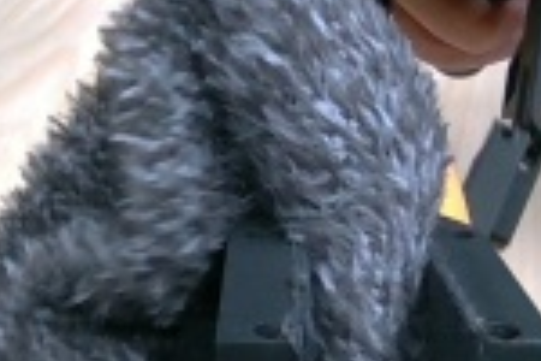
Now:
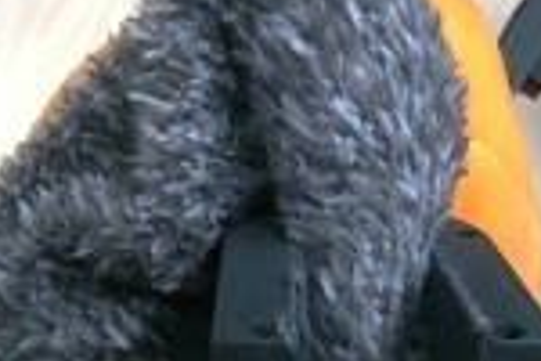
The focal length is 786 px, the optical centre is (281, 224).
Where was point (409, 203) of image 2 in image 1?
moved
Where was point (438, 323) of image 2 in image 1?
on the gripper
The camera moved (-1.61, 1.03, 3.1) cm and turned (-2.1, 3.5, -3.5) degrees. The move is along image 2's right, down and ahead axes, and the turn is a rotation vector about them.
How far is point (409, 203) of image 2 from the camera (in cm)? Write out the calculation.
In image 1: it moved, so can't triangulate
Estimated depth ≈ 9.7 cm
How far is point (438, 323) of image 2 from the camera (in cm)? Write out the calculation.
In image 1: it moves with the camera, so can't triangulate
Estimated depth ≈ 9.0 cm
